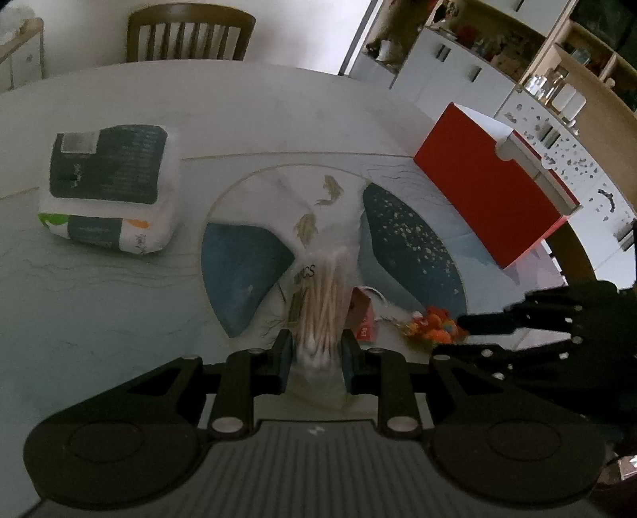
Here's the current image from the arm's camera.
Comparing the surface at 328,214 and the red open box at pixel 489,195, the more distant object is the red open box at pixel 489,195.
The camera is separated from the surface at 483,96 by 1616 mm.
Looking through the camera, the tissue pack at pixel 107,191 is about 164 mm away.
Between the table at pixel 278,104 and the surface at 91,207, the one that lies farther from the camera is the table at pixel 278,104.
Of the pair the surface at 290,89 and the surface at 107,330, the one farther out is the surface at 290,89.
